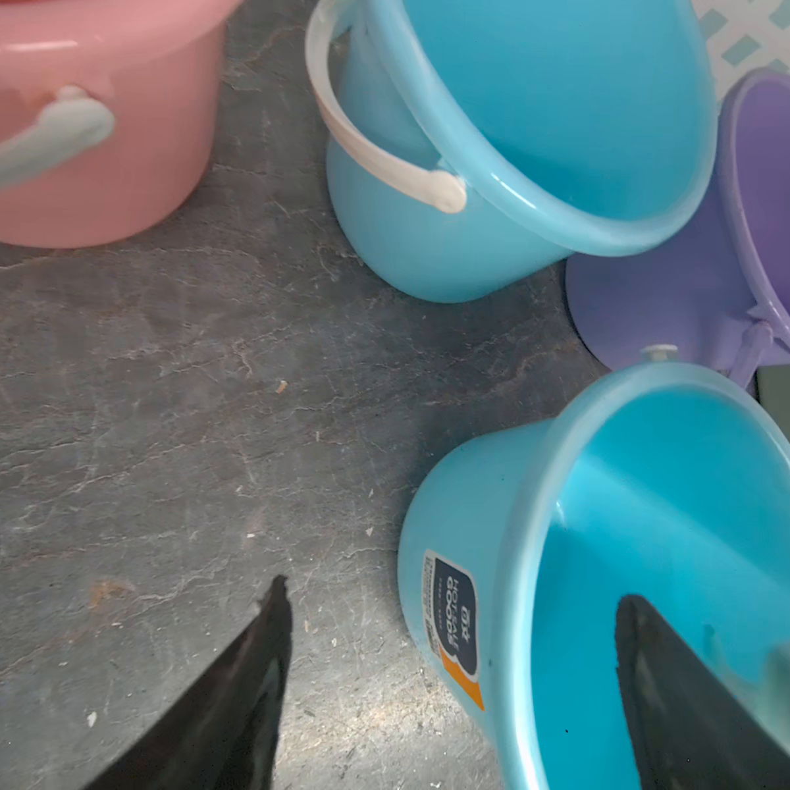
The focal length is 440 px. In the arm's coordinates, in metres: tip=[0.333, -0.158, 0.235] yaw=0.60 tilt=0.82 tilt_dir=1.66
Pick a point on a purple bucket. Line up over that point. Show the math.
Purple bucket: pixel (764, 284)
Spot straight below the gripper: (287, 538)
Offset right in the image: about 0.236 m
Offset up in the image: about 0.141 m
Image right, in the arm's axes = (cos(yaw), sin(yaw)) = (cos(0.60), sin(0.60)) = (0.825, 0.565)
Image up, in the arm's axes = (-sin(yaw), cos(yaw)) = (-0.565, 0.825)
Move = offset right * image right + offset up * image up = 0.236 * (0.825, 0.565) + 0.141 * (-0.565, 0.825) = (0.115, 0.250) m
Target = tip + move = (0.333, -0.158) + (0.115, 0.250) = (0.448, 0.092) m
Length of the move = sqrt(0.115^2 + 0.250^2) = 0.275 m
Lined up already (within 0.02 m)? 0.275 >= 0.02, so no
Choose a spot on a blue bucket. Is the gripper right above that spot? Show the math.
Blue bucket: pixel (650, 495)
Spot straight below the gripper: (287, 538)
Offset right in the image: about 0.222 m
Offset up in the image: about 0.025 m
Image right, in the arm's axes = (cos(yaw), sin(yaw)) = (cos(0.60), sin(0.60)) = (0.825, 0.565)
Image up, in the arm's axes = (-sin(yaw), cos(yaw)) = (-0.565, 0.825)
Move = offset right * image right + offset up * image up = 0.222 * (0.825, 0.565) + 0.025 * (-0.565, 0.825) = (0.169, 0.146) m
Target = tip + move = (0.333, -0.158) + (0.169, 0.146) = (0.502, -0.012) m
Length of the move = sqrt(0.169^2 + 0.146^2) = 0.223 m
Lined up (within 0.02 m)? 0.223 >= 0.02, so no
